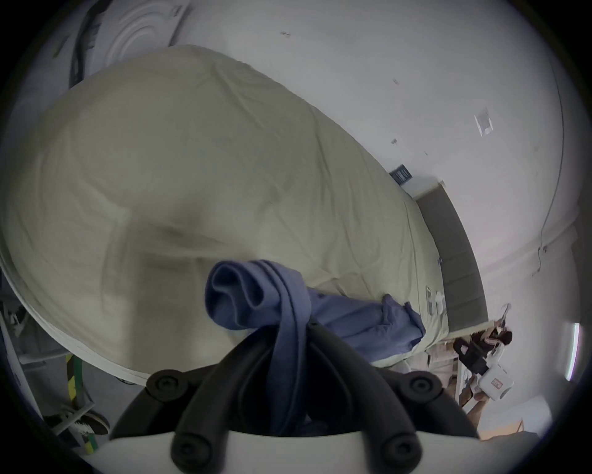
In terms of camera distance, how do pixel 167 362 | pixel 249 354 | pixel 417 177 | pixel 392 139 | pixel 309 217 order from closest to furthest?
pixel 249 354
pixel 167 362
pixel 309 217
pixel 392 139
pixel 417 177

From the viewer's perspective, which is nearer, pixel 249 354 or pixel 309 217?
pixel 249 354

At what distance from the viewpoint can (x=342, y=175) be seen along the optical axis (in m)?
0.565

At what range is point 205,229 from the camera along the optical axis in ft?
0.763

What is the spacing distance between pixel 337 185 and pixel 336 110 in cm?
74.6

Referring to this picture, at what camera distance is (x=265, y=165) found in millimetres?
357

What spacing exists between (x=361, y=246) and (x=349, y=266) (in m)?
0.093

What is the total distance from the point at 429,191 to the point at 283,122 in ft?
4.272

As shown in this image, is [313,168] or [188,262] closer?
[188,262]

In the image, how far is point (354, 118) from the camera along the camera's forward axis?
91.8cm

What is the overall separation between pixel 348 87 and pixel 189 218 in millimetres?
1096

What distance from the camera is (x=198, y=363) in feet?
0.515

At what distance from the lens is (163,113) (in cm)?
24.0

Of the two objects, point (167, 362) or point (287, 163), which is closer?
point (167, 362)

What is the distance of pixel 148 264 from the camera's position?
0.167 metres

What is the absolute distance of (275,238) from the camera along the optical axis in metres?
0.299

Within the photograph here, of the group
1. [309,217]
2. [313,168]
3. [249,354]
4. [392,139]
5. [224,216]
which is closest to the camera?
[249,354]

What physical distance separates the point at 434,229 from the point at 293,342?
1.368 meters

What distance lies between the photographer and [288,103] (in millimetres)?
606

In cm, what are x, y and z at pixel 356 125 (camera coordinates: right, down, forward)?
(39.6, -73.9, 96.0)

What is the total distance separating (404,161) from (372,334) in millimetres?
1376

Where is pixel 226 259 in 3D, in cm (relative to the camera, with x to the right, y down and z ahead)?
(-9.8, 3.0, 23.5)

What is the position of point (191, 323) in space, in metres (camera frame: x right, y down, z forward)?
(-0.129, 0.106, 0.175)
